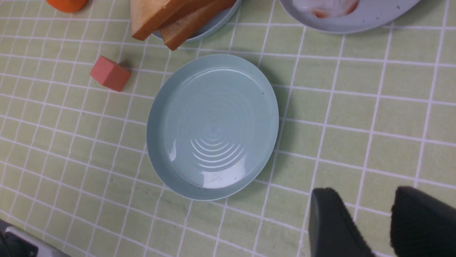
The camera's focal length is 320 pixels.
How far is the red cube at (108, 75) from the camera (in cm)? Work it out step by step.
Actual span ≈ 3.7 cm
Opposite edges: (103, 85), (116, 63)
Span in pixels = √((116 - 103)² + (85 - 63)²) = 26 px
Distance from the camera = focal length × actual span / span in pixels = 320 × 3.7 / 26 = 45.5 cm
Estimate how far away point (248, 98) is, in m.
0.405
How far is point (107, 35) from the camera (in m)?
0.537
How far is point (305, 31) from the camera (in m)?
0.395
